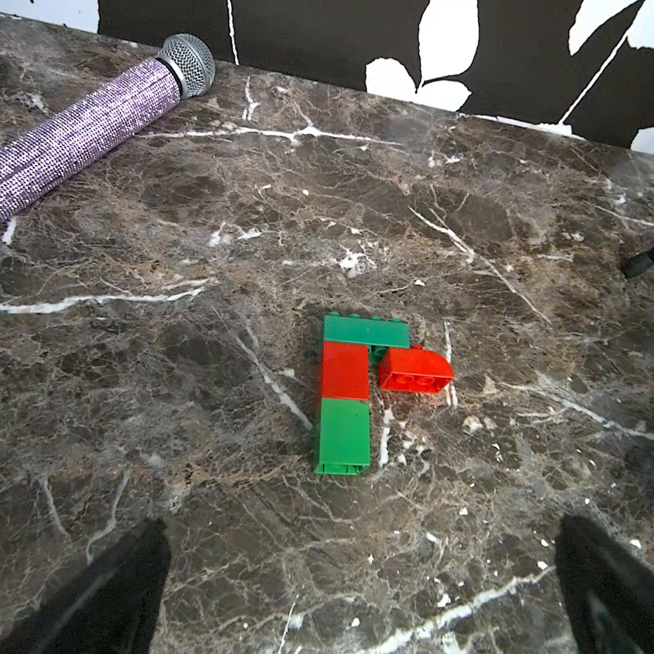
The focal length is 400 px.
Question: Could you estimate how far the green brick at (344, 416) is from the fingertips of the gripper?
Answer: 16.0 cm

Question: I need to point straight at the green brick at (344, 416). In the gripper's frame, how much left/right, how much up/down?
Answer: 0.8 cm to the left / 8.5 cm down

